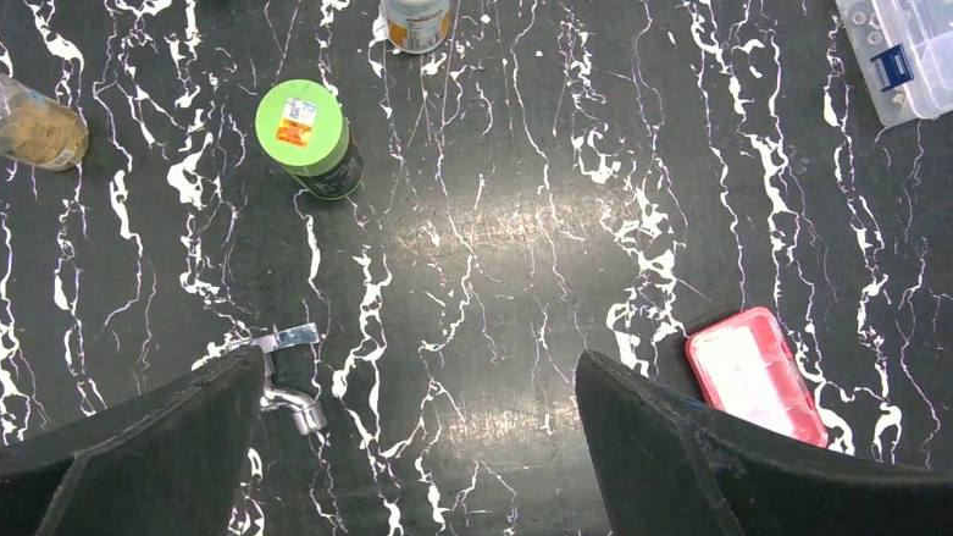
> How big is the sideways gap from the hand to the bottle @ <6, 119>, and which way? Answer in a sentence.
To be in line with the bottle @ <6, 119>, the fingertips should slide 26.1 cm to the left.
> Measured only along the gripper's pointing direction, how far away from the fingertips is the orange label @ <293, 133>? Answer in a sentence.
Along where the gripper points, the separation between its tips and the orange label @ <293, 133> is 17.7 cm.
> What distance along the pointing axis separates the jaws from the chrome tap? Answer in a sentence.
Along where the gripper points, the separation between its tips and the chrome tap is 10.6 cm.
